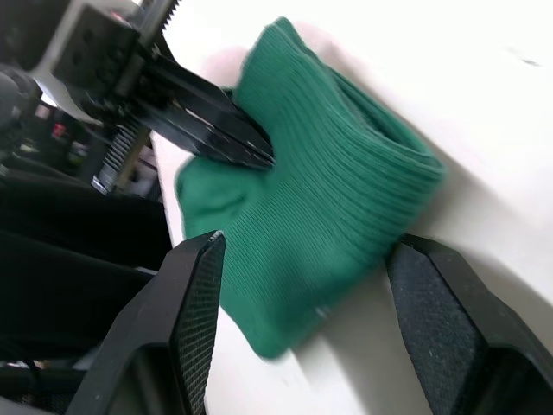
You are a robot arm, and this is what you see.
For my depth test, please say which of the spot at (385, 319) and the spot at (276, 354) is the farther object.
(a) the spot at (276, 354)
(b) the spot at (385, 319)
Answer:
a
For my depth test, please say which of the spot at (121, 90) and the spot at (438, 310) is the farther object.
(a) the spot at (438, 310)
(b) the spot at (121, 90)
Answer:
b
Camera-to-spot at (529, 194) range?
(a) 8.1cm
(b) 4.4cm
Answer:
a
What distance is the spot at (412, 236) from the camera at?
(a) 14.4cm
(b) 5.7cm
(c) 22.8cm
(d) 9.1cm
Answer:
d
